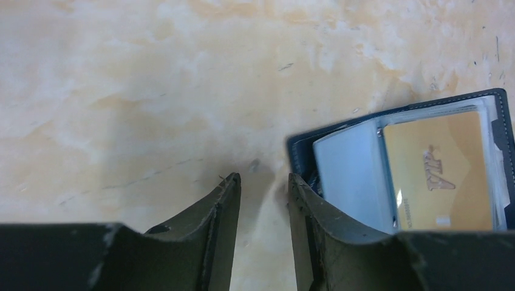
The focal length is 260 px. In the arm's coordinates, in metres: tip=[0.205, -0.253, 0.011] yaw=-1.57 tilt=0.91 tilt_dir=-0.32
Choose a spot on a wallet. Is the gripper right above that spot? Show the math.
Wallet: at (408, 165)
Where the gripper would land: (258, 178)
Gap right in the image: about 0.110 m
Gap up in the image: about 0.005 m
Image right, in the arm's axes = (cos(yaw), sin(yaw)) = (cos(-1.57), sin(-1.57)) = (0.001, -1.000)
Image up, in the arm's axes = (-sin(yaw), cos(yaw)) = (1.000, 0.001)
Move = gap right * image right + gap up * image up = 0.110 * (0.001, -1.000) + 0.005 * (1.000, 0.001) = (0.005, -0.110) m
New position = tip + move = (0.205, -0.253) + (0.005, -0.110) = (0.210, -0.363) m
Length of the move = sqrt(0.005^2 + (-0.110)^2) = 0.110 m
Lined up (within 0.02 m)? 0.110 >= 0.02, so no
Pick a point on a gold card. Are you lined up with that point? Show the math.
Gold card: at (433, 145)
Where the gripper would land: (258, 178)
Gap right in the image: about 0.118 m
Gap up in the image: about 0.019 m
Image right, in the arm's axes = (cos(yaw), sin(yaw)) = (cos(-1.57), sin(-1.57)) = (0.001, -1.000)
Image up, in the arm's axes = (-sin(yaw), cos(yaw)) = (1.000, 0.001)
Move = gap right * image right + gap up * image up = 0.118 * (0.001, -1.000) + 0.019 * (1.000, 0.001) = (0.019, -0.118) m
New position = tip + move = (0.205, -0.253) + (0.019, -0.118) = (0.224, -0.371) m
Length of the move = sqrt(0.019^2 + (-0.118)^2) = 0.120 m
Lined up (within 0.02 m)? 0.120 >= 0.02, so no
